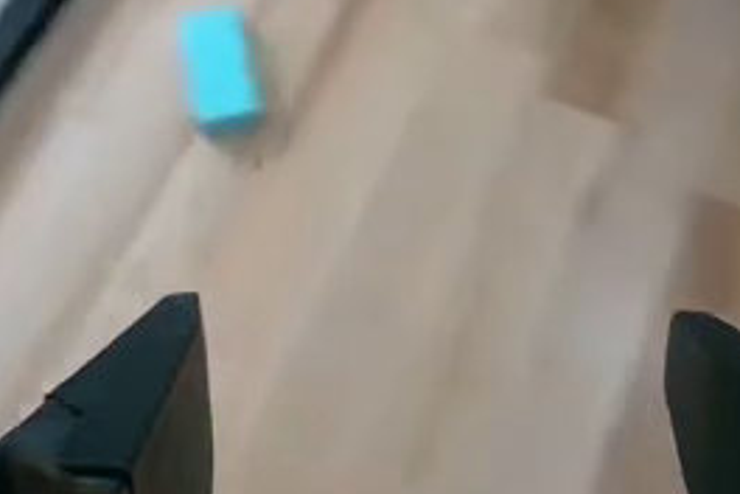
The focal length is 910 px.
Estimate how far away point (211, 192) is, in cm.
41.0
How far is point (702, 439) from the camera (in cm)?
9.7
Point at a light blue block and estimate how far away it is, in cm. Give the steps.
Location: (228, 108)
Edges: (185, 79), (253, 64)
Span in the image = √((253 − 185)² + (79 − 64)²) = 70 px
True span ≈ 3.2 cm
Distance from the camera = focal length × true span ÷ span in the image = 910 × 3.2 ÷ 70 = 41.6 cm
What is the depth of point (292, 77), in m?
0.435
